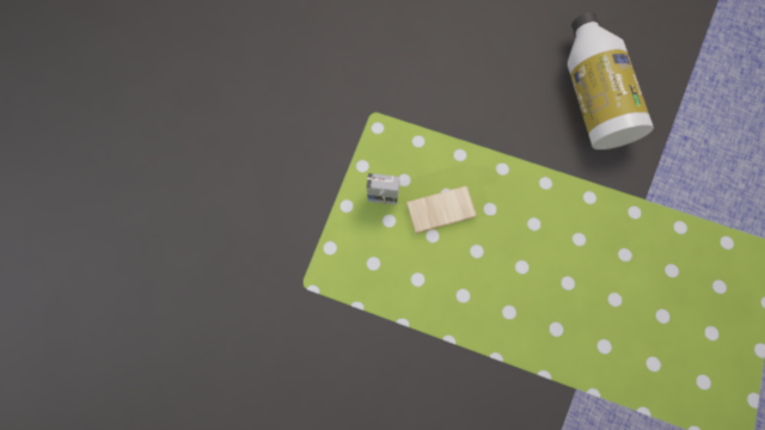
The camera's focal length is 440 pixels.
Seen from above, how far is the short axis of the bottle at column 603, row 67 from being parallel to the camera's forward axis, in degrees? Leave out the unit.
81
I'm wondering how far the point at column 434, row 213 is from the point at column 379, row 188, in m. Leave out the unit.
0.080
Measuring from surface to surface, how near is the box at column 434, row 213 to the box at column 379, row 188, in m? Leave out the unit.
0.011
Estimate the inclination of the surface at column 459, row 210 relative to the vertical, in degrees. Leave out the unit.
90
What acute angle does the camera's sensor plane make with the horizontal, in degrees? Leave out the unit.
15
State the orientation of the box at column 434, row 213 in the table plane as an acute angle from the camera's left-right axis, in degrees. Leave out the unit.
16
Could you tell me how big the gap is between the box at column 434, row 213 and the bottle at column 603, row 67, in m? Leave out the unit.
0.157
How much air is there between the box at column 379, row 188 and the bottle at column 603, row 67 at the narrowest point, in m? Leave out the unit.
0.235
